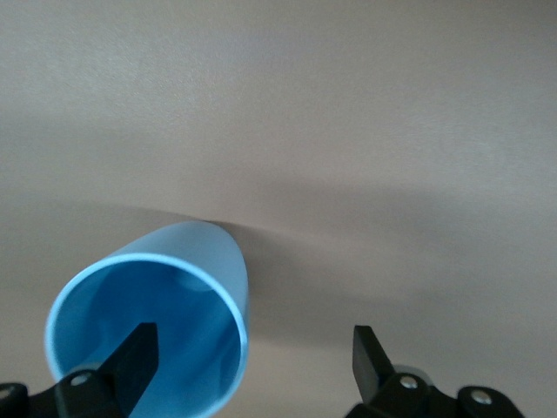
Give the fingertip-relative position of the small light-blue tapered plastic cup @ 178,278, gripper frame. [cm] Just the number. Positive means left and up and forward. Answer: (6.0, 0.4, 7.3)
